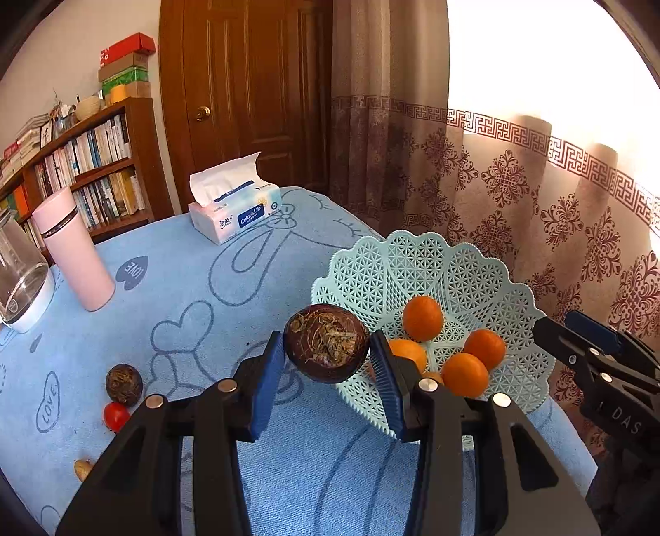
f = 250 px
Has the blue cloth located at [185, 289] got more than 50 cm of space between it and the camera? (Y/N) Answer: N
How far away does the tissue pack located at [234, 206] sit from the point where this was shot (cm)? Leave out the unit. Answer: 33.1
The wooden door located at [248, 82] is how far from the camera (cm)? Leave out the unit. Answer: 86.1
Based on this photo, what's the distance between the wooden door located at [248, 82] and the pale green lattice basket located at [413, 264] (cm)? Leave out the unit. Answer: 112.4
